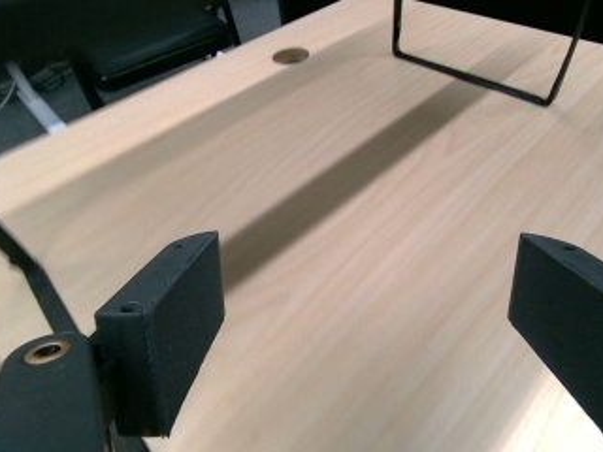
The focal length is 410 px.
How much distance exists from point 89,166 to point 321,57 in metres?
0.290

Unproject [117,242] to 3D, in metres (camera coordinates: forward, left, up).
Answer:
(0.320, 0.139, -0.012)

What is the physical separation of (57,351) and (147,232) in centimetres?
26.8

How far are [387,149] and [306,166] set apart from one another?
74 mm

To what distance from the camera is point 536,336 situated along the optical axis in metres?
0.090

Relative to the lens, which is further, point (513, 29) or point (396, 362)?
point (513, 29)

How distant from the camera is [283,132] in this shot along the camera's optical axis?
1.301ft

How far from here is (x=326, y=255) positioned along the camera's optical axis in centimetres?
28.7

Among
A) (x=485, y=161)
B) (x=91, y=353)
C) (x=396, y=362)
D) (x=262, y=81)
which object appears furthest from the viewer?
(x=262, y=81)

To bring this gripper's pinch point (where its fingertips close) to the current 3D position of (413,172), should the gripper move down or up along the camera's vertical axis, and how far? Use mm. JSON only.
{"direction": "up", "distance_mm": 53}

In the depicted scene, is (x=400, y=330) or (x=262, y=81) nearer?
(x=400, y=330)

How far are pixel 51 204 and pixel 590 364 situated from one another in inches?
15.45

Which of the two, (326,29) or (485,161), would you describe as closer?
(485,161)

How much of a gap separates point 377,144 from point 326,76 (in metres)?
0.142

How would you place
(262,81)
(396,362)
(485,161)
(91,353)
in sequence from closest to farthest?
(91,353)
(396,362)
(485,161)
(262,81)

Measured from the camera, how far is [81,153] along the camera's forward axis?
0.407 metres

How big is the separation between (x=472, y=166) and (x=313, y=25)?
358 millimetres

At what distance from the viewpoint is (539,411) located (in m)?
0.200

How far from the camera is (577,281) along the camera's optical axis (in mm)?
76

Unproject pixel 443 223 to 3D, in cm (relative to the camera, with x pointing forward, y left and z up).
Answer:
(29.6, -10.5, 0.2)

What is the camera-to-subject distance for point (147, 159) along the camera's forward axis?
0.390 meters

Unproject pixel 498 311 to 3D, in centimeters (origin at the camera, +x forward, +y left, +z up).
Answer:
(24.1, -12.0, -5.2)

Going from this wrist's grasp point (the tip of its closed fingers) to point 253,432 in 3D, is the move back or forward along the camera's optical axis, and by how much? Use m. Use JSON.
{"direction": "forward", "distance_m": 0.101}

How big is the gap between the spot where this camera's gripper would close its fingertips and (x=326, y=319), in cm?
15.0

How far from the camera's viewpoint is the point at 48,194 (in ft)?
1.210

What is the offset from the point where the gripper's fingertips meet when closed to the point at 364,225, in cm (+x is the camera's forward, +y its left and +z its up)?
(19.0, -3.0, 0.8)

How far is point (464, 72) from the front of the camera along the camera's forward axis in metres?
0.439
